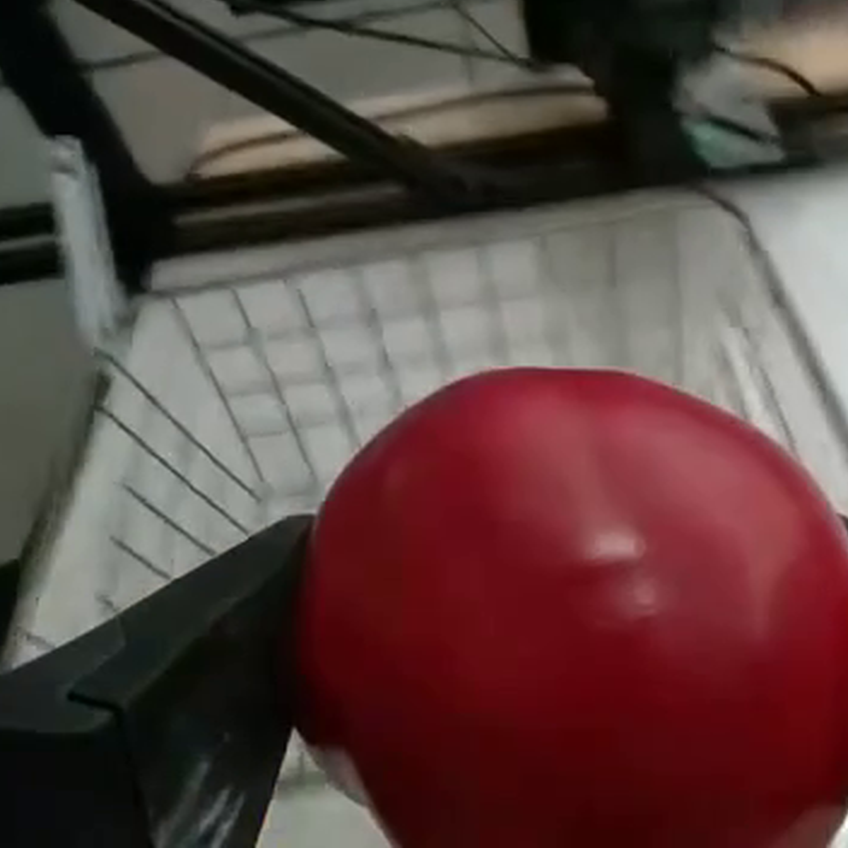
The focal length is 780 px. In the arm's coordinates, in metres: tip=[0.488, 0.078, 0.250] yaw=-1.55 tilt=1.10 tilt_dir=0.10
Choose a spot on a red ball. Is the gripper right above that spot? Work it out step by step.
Red ball: at (589, 610)
Where the gripper would land: (557, 550)
Error right in the image ≈ 0.004 m
Error up in the image ≈ -0.020 m
Image right, in the arm's axes = (cos(yaw), sin(yaw)) = (cos(-1.55), sin(-1.55)) = (0.021, -1.000)
Image up, in the arm's axes = (-sin(yaw), cos(yaw)) = (1.000, 0.021)
Move = error right × image right + error up × image up = 0.004 × (0.021, -1.000) + (-0.020) × (1.000, 0.021) = (-0.020, -0.004) m
New position = tip + move = (0.488, 0.078) + (-0.020, -0.004) = (0.468, 0.074) m
Length of the move = √((-0.020)² + (-0.004)²) = 0.02040 m
Lined up (within 0.02 m)? 0.02040 ≥ 0.02, so no
